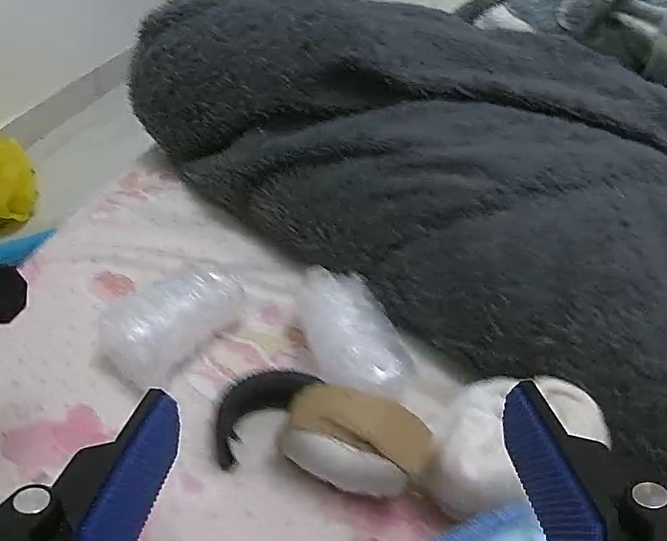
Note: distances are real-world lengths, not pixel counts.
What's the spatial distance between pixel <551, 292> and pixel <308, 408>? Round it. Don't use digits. Four inches.
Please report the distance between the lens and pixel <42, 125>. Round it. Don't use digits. Fifty-one inches.
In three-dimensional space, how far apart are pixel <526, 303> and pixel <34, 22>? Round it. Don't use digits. Fifty-seven inches.
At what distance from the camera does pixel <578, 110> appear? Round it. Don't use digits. Eleven inches.
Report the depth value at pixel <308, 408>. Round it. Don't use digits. Seven inches.
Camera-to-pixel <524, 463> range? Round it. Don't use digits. Four inches.
